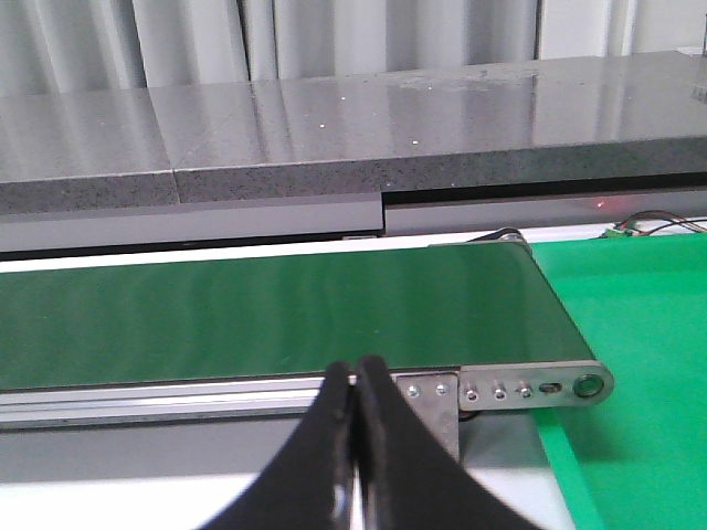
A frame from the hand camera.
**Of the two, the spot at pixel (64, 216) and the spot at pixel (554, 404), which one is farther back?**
The spot at pixel (64, 216)

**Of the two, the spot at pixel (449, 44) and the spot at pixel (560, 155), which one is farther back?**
The spot at pixel (449, 44)

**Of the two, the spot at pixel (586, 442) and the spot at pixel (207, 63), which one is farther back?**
The spot at pixel (207, 63)

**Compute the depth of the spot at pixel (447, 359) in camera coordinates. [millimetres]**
299mm

